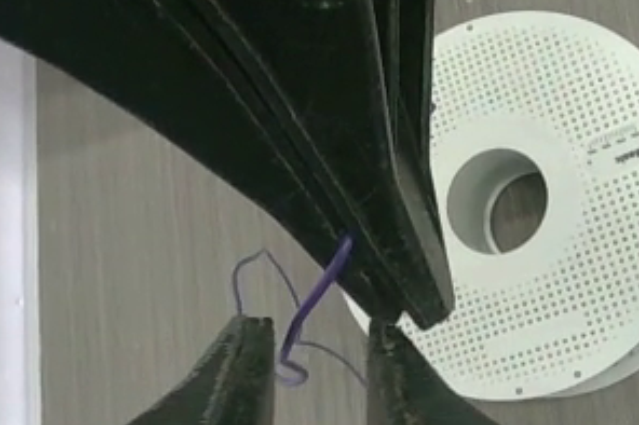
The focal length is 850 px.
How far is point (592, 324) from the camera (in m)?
0.395
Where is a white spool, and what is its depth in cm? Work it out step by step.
Location: (562, 316)
Edge pixels: (548, 396), (593, 23)
Size in pixels = sqrt((593 - 548)^2 + (396 - 23)^2) = 376 px
Physical size ≈ 18.2 cm
Depth = focal length * physical size / size in pixels = 850 * 18.2 / 376 = 41.1 cm
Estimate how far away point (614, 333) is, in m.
0.389
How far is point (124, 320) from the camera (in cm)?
65.2
